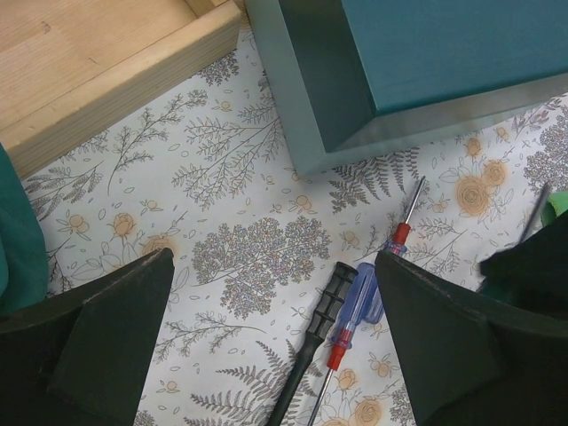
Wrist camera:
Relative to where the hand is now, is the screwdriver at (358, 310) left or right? right
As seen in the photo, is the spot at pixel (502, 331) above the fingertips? no
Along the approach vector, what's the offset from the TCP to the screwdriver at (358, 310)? ~58 mm
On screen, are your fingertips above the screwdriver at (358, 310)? yes
